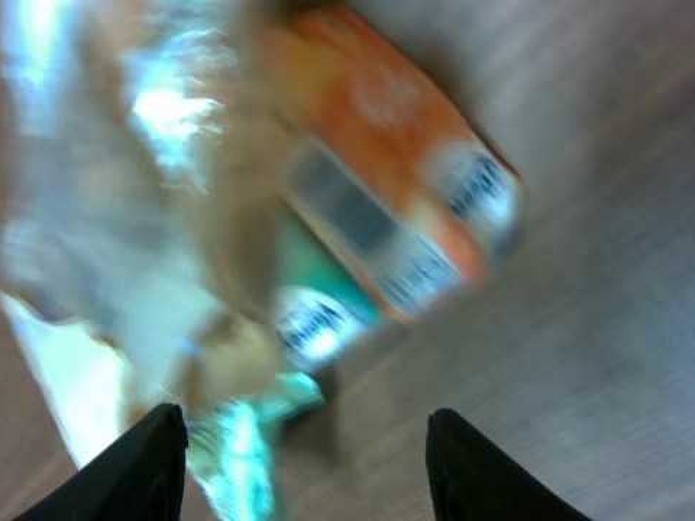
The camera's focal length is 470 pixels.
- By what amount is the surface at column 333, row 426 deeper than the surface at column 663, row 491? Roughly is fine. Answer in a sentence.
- Along the depth axis, the surface at column 333, row 426 lies beyond the surface at column 663, row 491 by 4 cm.
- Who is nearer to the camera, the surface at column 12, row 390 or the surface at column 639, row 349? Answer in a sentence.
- Of the surface at column 12, row 390 and the surface at column 639, row 349, the shallower in depth is the surface at column 639, row 349.
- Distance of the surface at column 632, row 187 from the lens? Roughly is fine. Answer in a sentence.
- The range from the camera to the surface at column 632, row 187 is 13 cm.
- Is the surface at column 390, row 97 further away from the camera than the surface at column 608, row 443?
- No
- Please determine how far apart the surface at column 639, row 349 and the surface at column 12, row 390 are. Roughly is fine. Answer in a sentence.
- The distance from the surface at column 639, row 349 to the surface at column 12, row 390 is 32 cm.
